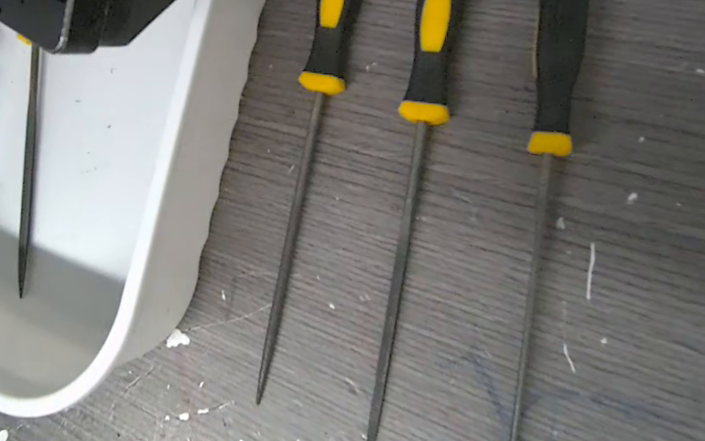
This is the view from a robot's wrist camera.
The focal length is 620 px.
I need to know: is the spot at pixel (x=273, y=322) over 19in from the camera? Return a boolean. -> False
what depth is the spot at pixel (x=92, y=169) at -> Roughly 27cm from the viewpoint.
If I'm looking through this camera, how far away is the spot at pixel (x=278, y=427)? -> It's about 24cm away.
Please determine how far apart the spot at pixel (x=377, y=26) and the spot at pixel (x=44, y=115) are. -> Somewhere around 16cm.
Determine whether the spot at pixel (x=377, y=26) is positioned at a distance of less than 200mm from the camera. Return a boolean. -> False
